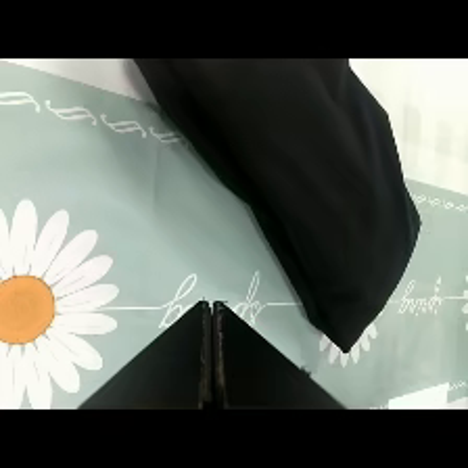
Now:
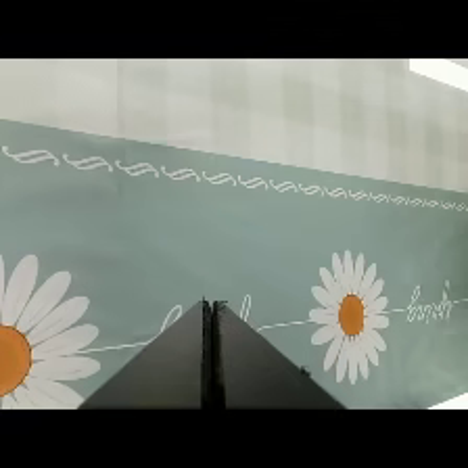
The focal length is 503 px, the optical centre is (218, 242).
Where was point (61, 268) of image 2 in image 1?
[90, 226]
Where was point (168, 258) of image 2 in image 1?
[188, 227]
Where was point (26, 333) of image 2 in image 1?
[51, 286]
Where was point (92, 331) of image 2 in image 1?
[113, 290]
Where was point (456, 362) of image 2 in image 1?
[438, 356]
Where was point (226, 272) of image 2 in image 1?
[240, 247]
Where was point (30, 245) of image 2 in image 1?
[62, 201]
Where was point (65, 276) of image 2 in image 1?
[93, 235]
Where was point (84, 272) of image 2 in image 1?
[110, 233]
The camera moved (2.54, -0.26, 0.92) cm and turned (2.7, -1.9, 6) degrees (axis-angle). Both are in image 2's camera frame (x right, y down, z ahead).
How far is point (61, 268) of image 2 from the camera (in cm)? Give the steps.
Same point in image 1: (90, 226)
Lens distortion: small
Corrected for the turn = (90, 226) rotated by (-2.7, 1.9, -6) degrees = (108, 262)
Shift in x = 108 - 61 = 47 px
Pixels from centre = 108 - 218 = -110 px
Depth = (focal length * move right - pixels from centre * move ahead) / shift = (503 * 2.54 - (-110) * 0.92) / 47 = (1277.62 - (-101.2)) / 47 = 1378.82 / 47 = 29.3 cm
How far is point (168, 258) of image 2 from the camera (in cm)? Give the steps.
Same point in image 1: (188, 227)
Lens distortion: small
Corrected for the turn = (188, 227) rotated by (-2.7, 1.9, -6) degrees = (205, 253)
Shift in x = 205 - 168 = 37 px
Pixels from centre = 205 - 218 = -13 px
Depth = (focal length * move right - pixels from centre * move ahead) / shift = (503 * 2.54 - (-13) * 0.92) / 37 = (1277.62 - (-11.96)) / 37 = 1289.58 / 37 = 34.9 cm
